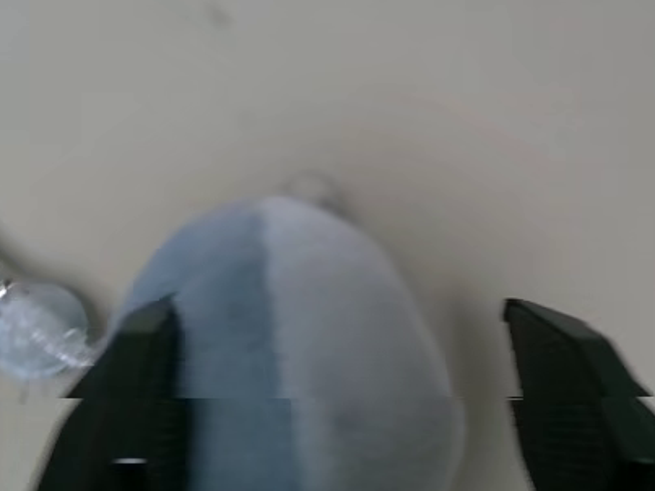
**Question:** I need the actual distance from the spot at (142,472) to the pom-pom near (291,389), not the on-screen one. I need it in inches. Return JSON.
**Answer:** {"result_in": 1.4}

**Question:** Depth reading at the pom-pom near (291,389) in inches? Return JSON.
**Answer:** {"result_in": 4.6}

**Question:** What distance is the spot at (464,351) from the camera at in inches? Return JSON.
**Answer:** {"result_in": 7.4}

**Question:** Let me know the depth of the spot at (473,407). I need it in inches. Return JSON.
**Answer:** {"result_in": 7.3}

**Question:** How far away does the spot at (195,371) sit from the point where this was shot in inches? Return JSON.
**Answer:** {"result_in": 4.6}

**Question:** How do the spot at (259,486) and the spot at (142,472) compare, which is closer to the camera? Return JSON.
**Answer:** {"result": "spot at (142,472)"}

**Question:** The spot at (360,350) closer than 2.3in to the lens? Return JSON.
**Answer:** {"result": false}

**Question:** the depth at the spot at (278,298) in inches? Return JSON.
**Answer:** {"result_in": 5.0}

